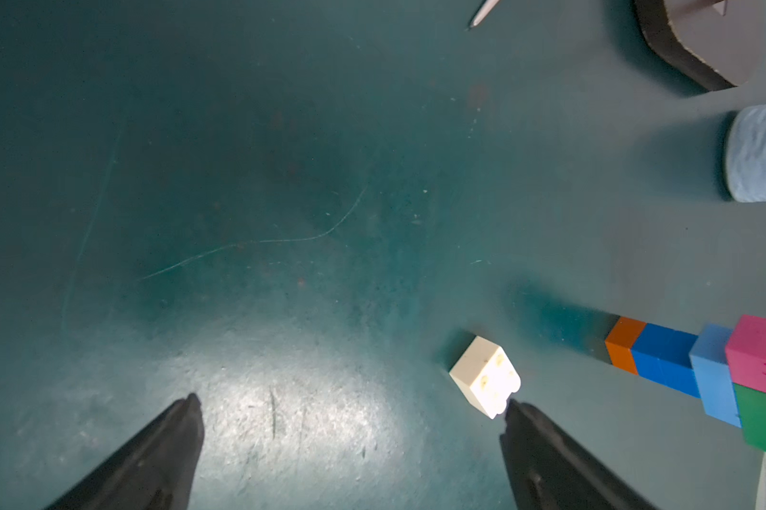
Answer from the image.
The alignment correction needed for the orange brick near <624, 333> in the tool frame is 0.232 m to the right and 0.103 m down.
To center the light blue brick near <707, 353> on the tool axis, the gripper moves 0.241 m to the right and 0.075 m down.
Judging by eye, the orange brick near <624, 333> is 0.277 m from the camera.
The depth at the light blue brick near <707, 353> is 0.219 m.
